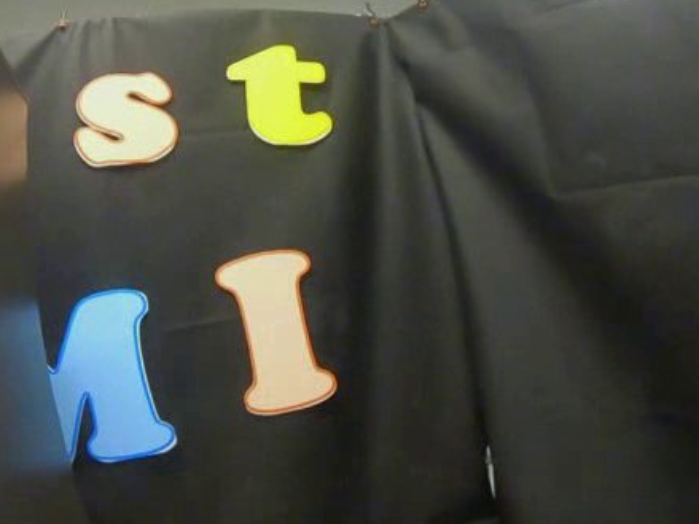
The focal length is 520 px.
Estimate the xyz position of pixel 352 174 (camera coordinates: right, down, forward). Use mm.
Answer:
(2, -50, 253)

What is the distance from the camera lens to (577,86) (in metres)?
0.187

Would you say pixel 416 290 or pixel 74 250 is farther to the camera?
pixel 416 290

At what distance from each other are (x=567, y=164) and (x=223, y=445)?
0.650 ft

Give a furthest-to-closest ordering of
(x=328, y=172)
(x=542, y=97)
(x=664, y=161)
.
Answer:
(x=328, y=172) > (x=542, y=97) > (x=664, y=161)

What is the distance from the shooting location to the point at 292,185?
0.241 m

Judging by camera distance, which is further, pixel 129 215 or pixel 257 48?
pixel 257 48

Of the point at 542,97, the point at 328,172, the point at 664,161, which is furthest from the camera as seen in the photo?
the point at 328,172

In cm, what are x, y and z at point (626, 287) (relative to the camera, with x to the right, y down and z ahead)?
(10.6, 0.5, 17.4)

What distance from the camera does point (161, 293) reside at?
0.675ft

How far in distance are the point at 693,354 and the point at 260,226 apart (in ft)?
0.622

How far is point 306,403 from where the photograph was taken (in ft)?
0.716

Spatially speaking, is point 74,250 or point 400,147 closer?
point 74,250

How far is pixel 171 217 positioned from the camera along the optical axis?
216 mm

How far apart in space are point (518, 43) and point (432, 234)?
0.116 meters

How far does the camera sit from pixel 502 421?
0.207 metres

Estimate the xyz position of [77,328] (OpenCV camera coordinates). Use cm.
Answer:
(-11.2, 2.7, 18.7)

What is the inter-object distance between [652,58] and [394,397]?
20.6 cm

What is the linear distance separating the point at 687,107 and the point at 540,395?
147 millimetres

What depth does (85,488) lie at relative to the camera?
172 mm

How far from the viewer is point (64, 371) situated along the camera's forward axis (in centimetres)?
18.0

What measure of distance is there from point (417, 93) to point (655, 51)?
5.14 inches

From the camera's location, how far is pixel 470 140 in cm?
23.1
